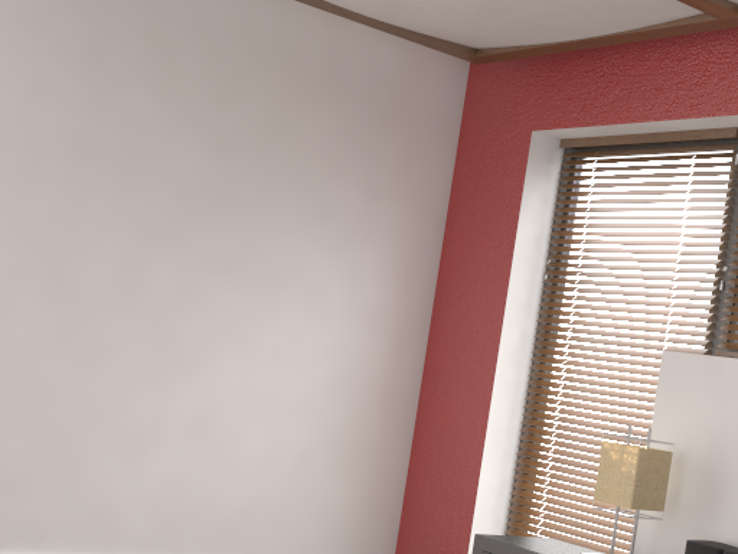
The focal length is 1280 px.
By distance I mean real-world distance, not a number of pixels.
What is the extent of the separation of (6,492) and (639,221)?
276cm

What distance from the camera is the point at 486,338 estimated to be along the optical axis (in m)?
5.65

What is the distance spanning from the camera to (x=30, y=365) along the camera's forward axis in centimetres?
485

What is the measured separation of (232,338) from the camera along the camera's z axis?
5359mm

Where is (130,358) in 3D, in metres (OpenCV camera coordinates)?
(-0.95, 0.33, 5.09)

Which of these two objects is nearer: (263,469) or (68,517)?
(68,517)

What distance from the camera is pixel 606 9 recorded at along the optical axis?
457 cm

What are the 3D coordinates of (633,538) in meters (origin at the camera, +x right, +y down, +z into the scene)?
(0.92, 0.91, 4.38)

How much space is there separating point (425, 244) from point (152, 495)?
5.68ft

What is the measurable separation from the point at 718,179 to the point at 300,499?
2.23m

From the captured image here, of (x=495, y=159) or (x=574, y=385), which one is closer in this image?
(x=574, y=385)

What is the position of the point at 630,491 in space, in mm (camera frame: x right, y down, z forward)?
(893, 731, 4322)

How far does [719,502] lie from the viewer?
438 centimetres

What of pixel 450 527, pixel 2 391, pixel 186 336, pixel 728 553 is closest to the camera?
pixel 728 553

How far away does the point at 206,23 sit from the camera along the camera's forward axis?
5237 mm

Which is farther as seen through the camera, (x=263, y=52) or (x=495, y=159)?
(x=495, y=159)

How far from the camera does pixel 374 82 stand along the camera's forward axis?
5.74 m

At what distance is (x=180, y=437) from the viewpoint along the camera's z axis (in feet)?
17.2

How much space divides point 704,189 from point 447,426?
5.16 ft

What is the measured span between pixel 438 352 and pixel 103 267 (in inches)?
65.6

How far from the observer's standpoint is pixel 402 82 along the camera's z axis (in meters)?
5.83

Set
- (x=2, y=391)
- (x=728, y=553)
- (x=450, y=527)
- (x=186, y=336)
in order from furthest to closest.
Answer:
1. (x=450, y=527)
2. (x=186, y=336)
3. (x=2, y=391)
4. (x=728, y=553)

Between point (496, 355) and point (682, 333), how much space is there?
90 centimetres
